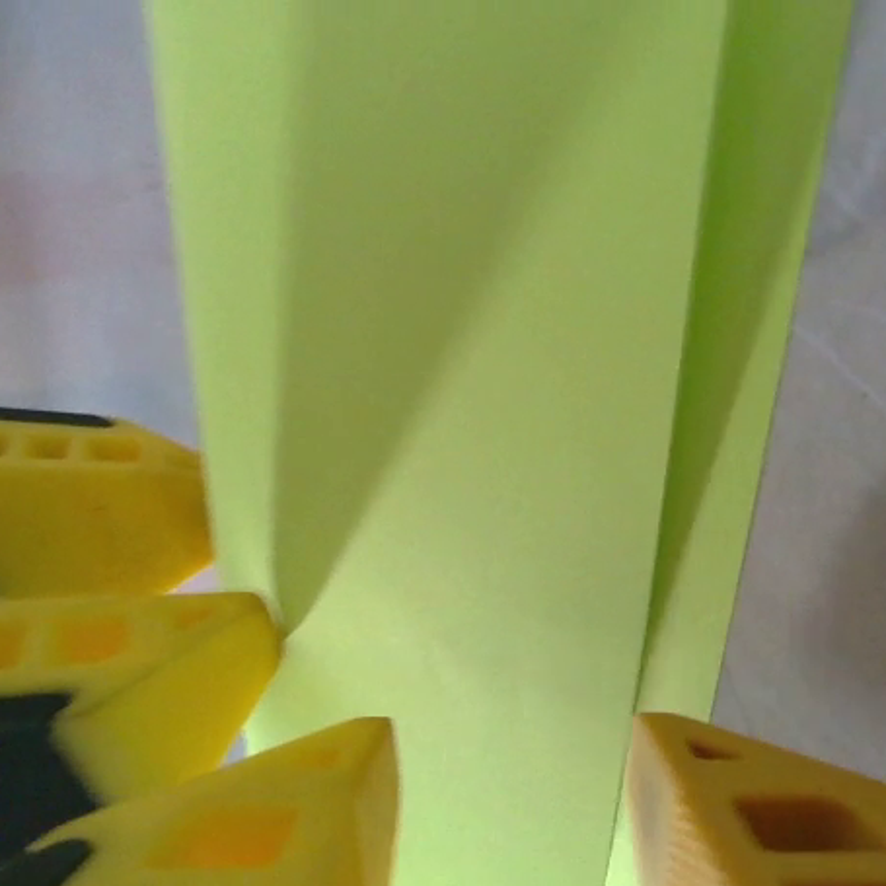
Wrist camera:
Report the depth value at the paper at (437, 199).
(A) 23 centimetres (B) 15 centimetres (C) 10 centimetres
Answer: (C)
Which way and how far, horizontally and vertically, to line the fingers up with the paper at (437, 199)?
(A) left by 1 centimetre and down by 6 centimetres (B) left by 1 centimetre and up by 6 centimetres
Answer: (B)
